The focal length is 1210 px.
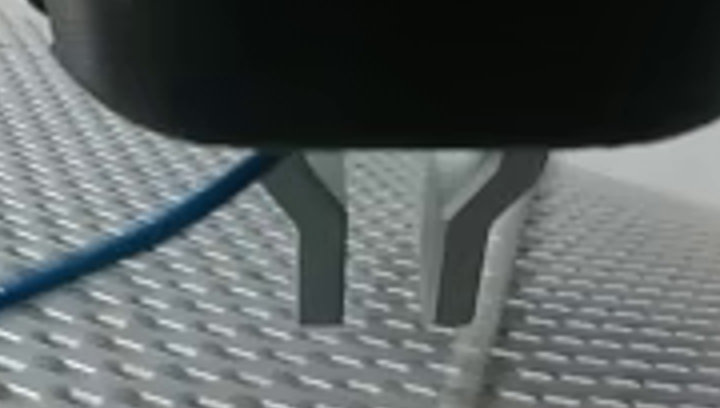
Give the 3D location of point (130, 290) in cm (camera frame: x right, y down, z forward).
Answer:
(-6.1, 2.3, 31.6)

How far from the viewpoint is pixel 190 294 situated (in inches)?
12.83

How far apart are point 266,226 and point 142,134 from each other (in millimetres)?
108

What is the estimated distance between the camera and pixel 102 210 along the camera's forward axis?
380 mm

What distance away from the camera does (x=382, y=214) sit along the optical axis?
1.514 feet

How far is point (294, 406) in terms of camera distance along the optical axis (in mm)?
271

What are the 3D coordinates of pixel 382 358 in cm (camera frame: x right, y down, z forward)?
(0.6, 4.0, 31.5)

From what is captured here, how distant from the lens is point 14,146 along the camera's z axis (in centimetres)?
42.8

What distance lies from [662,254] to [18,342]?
31.3cm

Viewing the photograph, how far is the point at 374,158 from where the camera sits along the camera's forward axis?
55.5cm

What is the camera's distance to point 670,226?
0.566 m

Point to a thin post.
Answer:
[482, 378]

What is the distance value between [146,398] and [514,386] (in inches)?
4.15

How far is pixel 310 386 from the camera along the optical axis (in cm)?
28.8
